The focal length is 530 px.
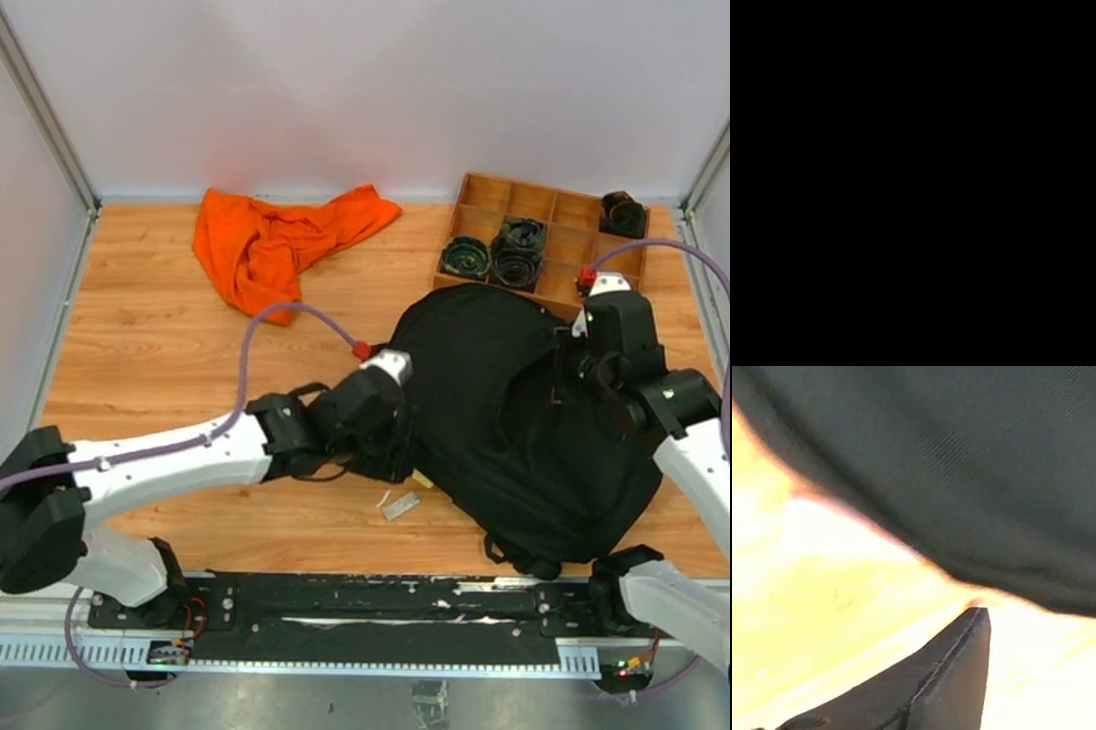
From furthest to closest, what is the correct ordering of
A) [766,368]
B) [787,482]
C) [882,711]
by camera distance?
[787,482]
[766,368]
[882,711]

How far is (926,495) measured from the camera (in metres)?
0.18

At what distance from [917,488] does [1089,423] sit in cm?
6.5

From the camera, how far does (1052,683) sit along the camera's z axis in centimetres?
30.7

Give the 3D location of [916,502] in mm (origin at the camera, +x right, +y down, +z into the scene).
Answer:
(2, -15, 184)

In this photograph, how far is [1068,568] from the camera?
19.5cm

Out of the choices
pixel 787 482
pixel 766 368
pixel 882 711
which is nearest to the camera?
pixel 882 711

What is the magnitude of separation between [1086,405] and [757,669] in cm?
20.0

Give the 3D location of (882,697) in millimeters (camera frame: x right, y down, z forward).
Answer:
(-5, 27, 97)

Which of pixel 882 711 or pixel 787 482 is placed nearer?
pixel 882 711

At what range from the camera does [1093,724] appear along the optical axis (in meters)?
0.32

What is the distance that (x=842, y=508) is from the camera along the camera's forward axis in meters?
0.28

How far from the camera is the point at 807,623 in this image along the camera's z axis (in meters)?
0.28

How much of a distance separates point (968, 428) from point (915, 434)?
1.7 cm

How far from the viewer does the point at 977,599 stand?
11.53 inches

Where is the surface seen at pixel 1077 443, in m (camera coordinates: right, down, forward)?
(0.058, -0.038, 0.183)

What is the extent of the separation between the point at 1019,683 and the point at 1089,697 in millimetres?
50

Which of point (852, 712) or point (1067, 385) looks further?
point (1067, 385)

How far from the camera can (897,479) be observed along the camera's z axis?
0.596 ft

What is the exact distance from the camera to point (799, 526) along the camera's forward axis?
276 mm

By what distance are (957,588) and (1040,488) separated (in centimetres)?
11.8

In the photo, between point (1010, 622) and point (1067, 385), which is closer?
point (1067, 385)

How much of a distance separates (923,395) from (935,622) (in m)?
0.15
